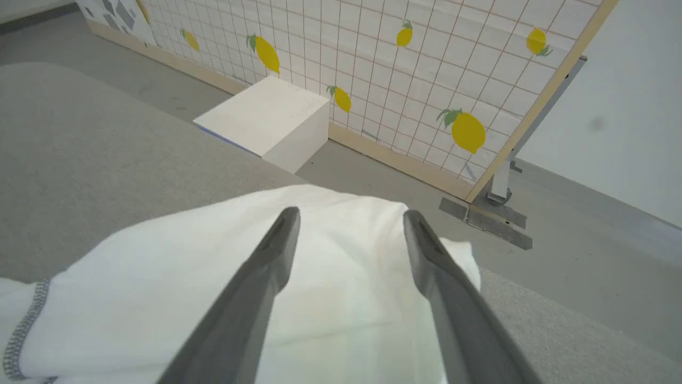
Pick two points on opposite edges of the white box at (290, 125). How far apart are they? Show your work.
True size ≈ 29.2 cm
Edges: (232, 96), (324, 143)
Size in pixels = √((324 − 232)² + (143 − 96)²) = 103 px
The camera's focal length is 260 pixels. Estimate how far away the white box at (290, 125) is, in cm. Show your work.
Depth = focal length × true size / size in pixels = 260 × 29.2 / 103 = 73.7 cm
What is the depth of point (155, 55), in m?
1.053
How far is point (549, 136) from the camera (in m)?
0.666
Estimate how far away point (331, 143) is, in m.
0.859
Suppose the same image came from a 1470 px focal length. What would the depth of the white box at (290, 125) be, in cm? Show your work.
Depth = focal length × true size / size in pixels = 1470 × 29.2 / 103 = 416.7 cm
